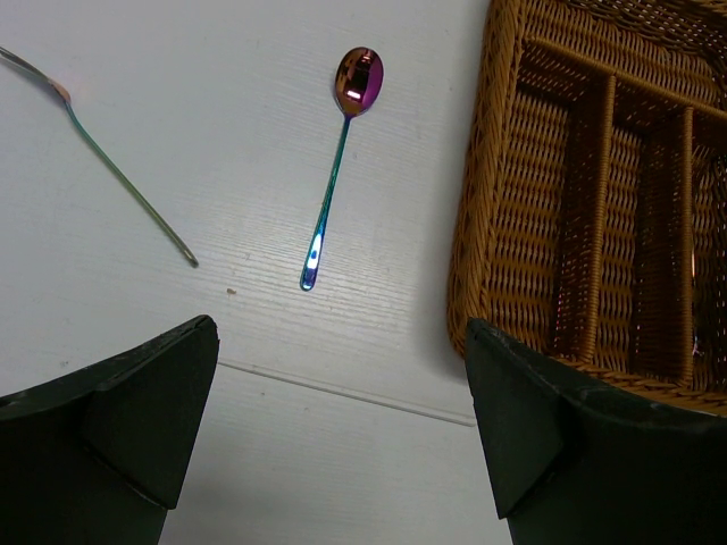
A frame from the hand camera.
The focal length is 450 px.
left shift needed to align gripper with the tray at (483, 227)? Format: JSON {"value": false}
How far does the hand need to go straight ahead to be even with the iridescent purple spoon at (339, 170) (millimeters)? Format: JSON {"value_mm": 223}
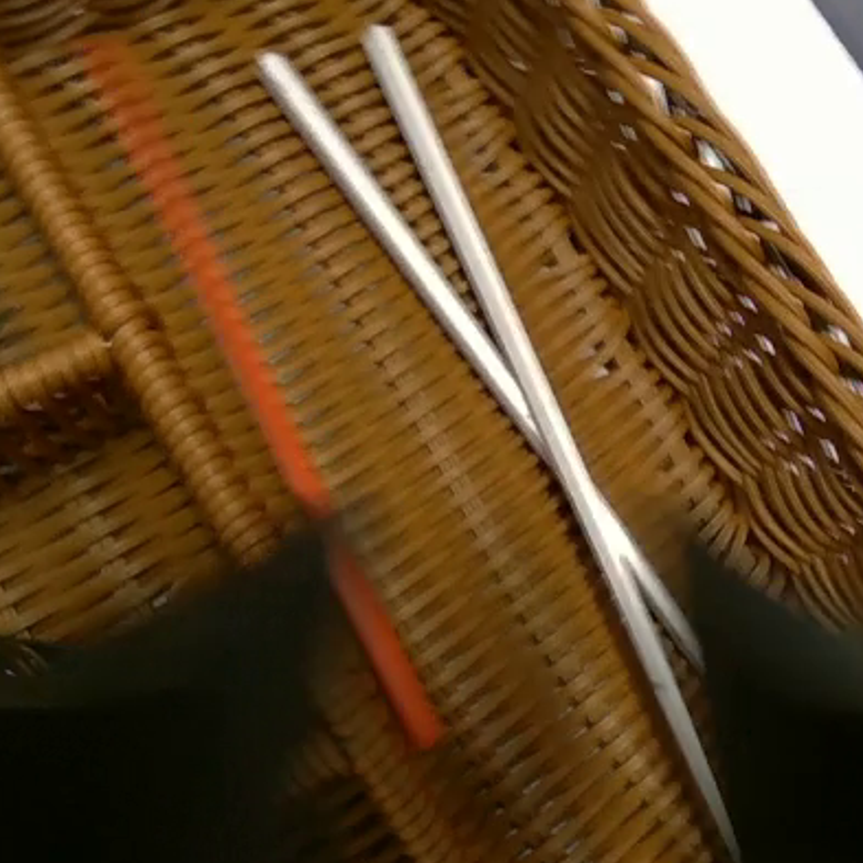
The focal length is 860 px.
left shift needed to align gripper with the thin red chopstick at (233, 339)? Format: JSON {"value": true}
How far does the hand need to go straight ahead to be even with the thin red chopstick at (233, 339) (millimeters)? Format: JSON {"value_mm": 64}
